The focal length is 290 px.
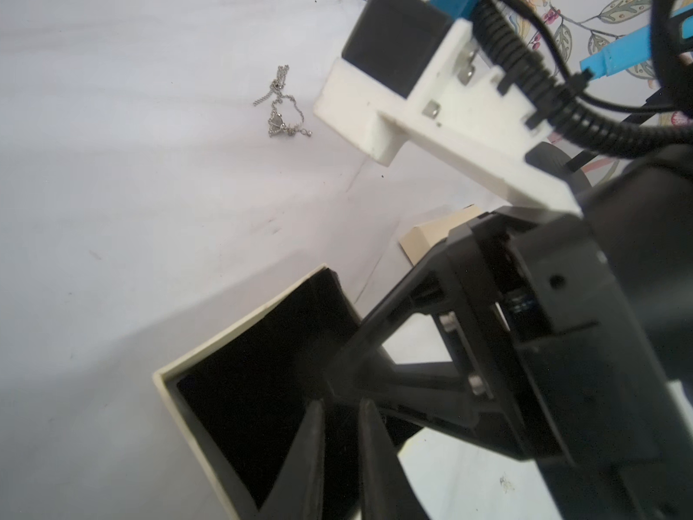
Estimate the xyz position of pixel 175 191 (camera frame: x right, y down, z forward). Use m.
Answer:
(-0.101, -0.038, 0.170)

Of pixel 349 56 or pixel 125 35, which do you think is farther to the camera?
pixel 125 35

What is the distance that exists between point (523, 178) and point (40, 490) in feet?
0.599

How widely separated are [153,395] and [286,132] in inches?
7.42

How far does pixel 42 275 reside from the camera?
0.127 m

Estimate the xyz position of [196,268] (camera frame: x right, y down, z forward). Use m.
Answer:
(-0.080, 0.004, 0.155)

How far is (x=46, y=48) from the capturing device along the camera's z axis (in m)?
0.178

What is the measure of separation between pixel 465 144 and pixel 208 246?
13.9 centimetres

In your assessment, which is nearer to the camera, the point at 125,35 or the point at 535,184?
the point at 535,184

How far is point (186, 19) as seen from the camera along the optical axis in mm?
245

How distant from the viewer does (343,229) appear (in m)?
0.211

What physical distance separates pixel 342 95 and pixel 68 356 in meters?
0.144

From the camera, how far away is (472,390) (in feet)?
0.316

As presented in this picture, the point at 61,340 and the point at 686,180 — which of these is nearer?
the point at 686,180

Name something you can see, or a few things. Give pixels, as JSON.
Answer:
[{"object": "necklace", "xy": [278, 118]}]

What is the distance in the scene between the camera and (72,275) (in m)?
0.131

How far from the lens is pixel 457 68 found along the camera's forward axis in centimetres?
8.9

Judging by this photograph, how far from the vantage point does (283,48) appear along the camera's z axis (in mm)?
286
